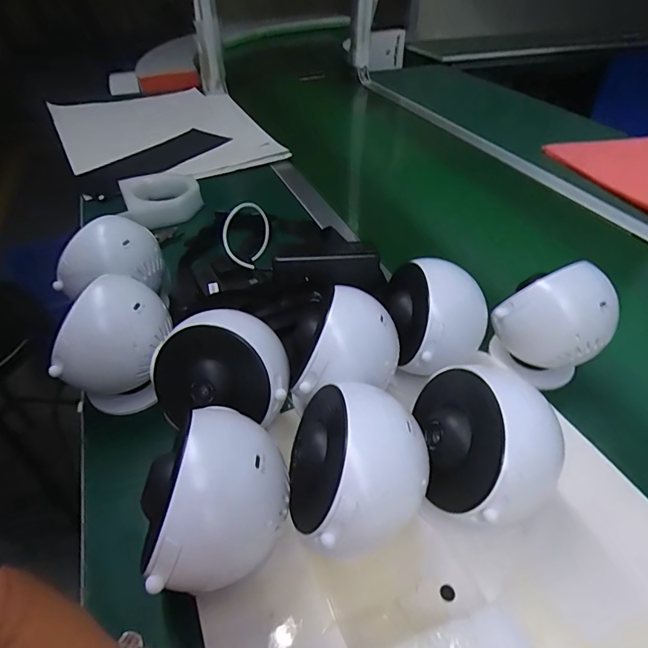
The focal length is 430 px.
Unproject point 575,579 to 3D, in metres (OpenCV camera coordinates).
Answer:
(0.177, 0.181, 0.305)

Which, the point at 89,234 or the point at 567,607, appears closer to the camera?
the point at 567,607

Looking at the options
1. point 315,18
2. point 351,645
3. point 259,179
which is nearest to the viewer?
point 351,645

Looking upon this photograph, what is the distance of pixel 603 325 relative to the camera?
14.92 inches

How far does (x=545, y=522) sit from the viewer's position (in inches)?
12.92

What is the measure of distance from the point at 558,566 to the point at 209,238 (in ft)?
1.797

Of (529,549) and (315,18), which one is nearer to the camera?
(529,549)

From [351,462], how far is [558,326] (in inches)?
9.76

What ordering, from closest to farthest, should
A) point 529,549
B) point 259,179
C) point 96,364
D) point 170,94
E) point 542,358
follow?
point 529,549 → point 96,364 → point 542,358 → point 259,179 → point 170,94

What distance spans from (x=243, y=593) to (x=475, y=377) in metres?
0.216

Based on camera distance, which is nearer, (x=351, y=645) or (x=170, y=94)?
(x=351, y=645)

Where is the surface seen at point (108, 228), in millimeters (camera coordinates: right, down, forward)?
(-220, -97, 441)

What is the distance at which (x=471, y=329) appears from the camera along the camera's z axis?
1.287ft

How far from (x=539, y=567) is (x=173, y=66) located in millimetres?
1756

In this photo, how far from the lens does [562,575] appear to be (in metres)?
0.306

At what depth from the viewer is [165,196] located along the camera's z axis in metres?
0.712

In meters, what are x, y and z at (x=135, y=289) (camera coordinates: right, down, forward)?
(-0.164, -0.030, 0.375)

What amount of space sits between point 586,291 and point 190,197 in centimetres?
59.4

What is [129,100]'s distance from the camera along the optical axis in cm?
120.2

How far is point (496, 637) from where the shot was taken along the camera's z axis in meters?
0.253

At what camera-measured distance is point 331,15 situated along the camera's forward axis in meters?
2.325

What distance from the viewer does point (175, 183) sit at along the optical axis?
0.717 metres

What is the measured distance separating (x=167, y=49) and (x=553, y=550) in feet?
5.942
